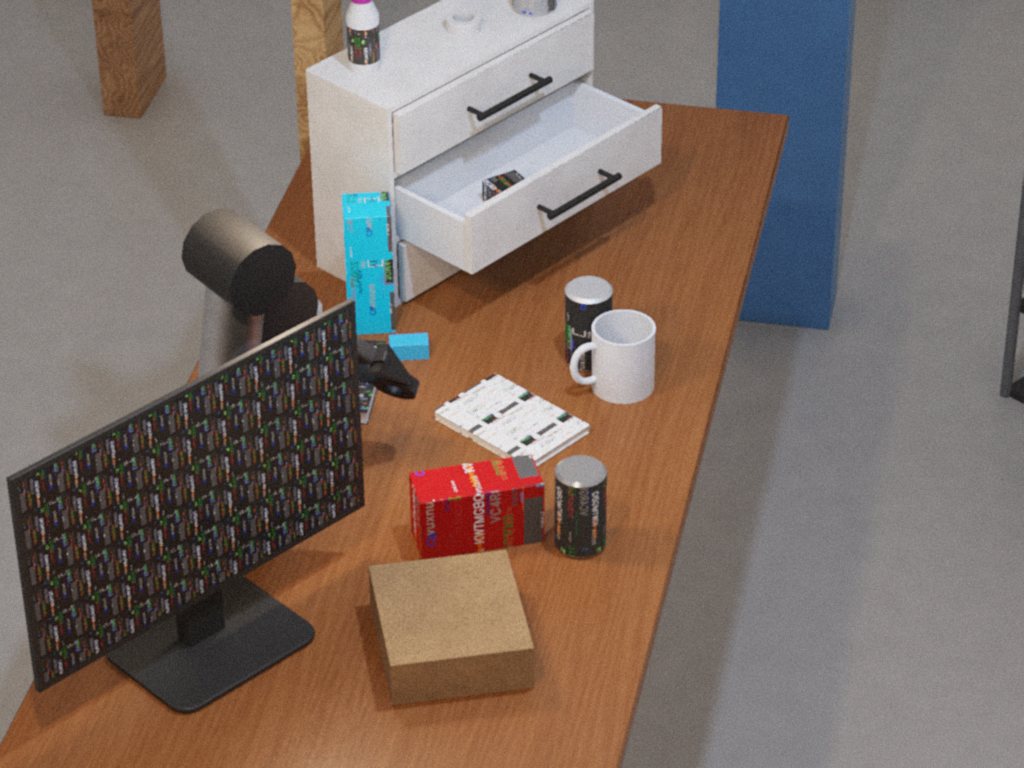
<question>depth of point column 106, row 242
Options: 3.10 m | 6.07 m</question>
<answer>6.07 m</answer>
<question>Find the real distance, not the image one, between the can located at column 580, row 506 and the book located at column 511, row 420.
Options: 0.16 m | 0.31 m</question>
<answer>0.31 m</answer>
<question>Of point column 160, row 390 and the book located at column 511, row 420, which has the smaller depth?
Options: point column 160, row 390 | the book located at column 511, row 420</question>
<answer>the book located at column 511, row 420</answer>
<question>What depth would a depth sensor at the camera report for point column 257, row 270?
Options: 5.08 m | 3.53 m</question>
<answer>3.53 m</answer>
